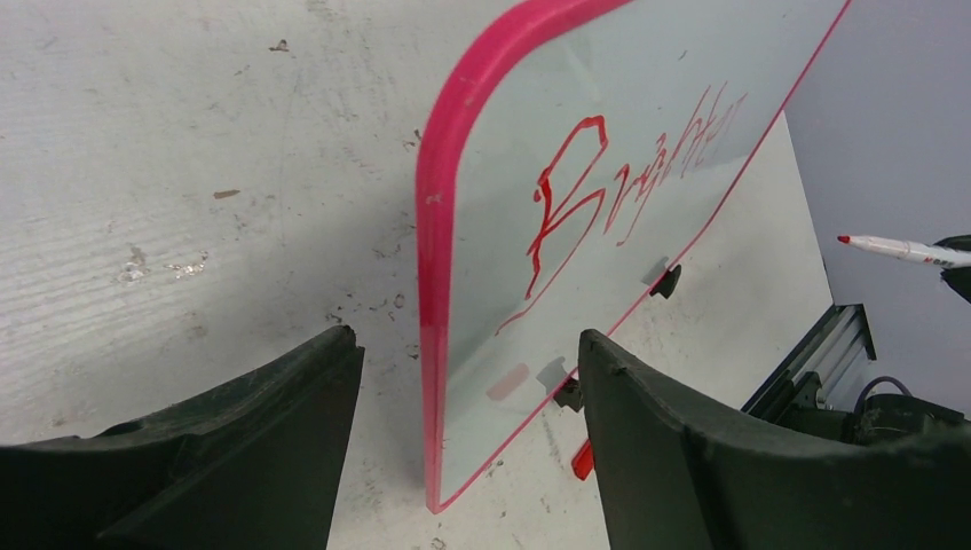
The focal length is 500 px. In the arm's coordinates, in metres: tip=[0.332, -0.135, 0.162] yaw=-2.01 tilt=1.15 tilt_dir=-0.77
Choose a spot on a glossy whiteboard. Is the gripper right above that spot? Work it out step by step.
Glossy whiteboard: at (608, 108)
Spot straight below the gripper: (465, 337)
Offset right in the image ≈ 0.006 m
Offset up in the image ≈ 0.054 m
Image right, in the arm's axes = (cos(yaw), sin(yaw)) = (cos(-2.01), sin(-2.01)) = (-0.425, -0.905)
Image up, in the arm's axes = (-sin(yaw), cos(yaw)) = (0.905, -0.425)
Move = offset right × image right + offset up × image up = 0.006 × (-0.425, -0.905) + 0.054 × (0.905, -0.425) = (0.046, -0.028) m
Goal = tip + move = (0.332, -0.135) + (0.046, -0.028) = (0.378, -0.163) m
Distance to move = √(0.046² + (-0.028)²) = 0.054 m
Lined up (within 0.02 m)? 0.054 ≥ 0.02, so no
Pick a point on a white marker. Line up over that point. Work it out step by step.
White marker: at (908, 251)
Spot straight below the gripper: (465, 337)
Offset right in the image ≈ 0.226 m
Offset up in the image ≈ 0.049 m
Image right, in the arm's axes = (cos(yaw), sin(yaw)) = (cos(-2.01), sin(-2.01)) = (-0.425, -0.905)
Image up, in the arm's axes = (-sin(yaw), cos(yaw)) = (0.905, -0.425)
Move = offset right × image right + offset up × image up = 0.226 × (-0.425, -0.905) + 0.049 × (0.905, -0.425) = (-0.052, -0.225) m
Goal = tip + move = (0.332, -0.135) + (-0.052, -0.225) = (0.280, -0.360) m
Distance to move = √((-0.052)² + (-0.225)²) = 0.231 m
Lined up to begin with (within 0.02 m)? 0.231 ≥ 0.02, so no
